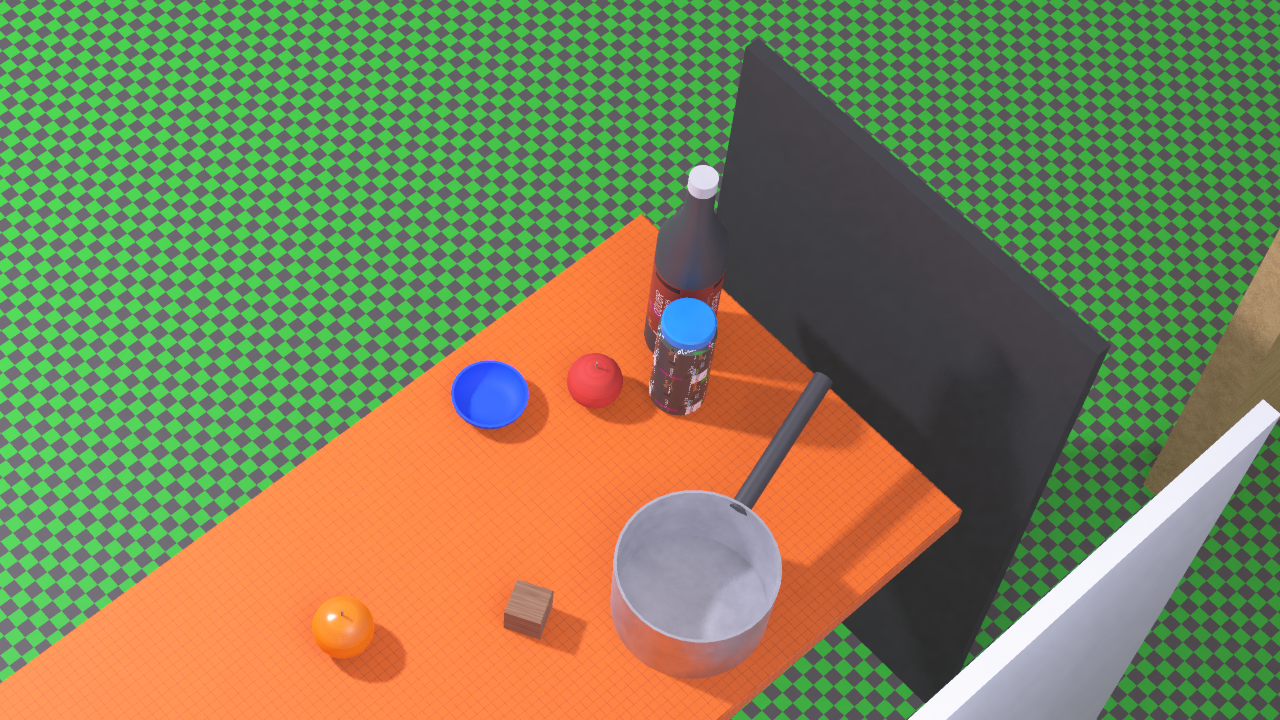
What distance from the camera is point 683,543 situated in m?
2.525

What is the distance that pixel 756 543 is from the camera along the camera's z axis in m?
2.476

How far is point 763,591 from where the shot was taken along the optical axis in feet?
8.210

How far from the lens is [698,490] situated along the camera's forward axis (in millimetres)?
2455

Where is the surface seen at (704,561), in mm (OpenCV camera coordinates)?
(68, 211, 2516)

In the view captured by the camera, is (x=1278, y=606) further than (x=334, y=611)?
Yes

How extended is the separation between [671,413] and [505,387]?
18.2cm

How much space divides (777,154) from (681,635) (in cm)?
59.6

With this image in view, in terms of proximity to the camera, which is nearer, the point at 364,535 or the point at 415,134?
the point at 364,535

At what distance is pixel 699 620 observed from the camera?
248.0cm

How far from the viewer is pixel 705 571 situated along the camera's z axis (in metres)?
2.510

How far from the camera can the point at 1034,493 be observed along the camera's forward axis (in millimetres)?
2746

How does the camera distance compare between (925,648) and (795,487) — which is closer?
(795,487)

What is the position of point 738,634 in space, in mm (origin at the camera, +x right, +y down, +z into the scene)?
(97, 272, 2375)

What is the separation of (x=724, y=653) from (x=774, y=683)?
0.915 m

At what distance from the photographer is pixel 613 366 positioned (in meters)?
2.576

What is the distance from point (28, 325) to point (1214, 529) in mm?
1751
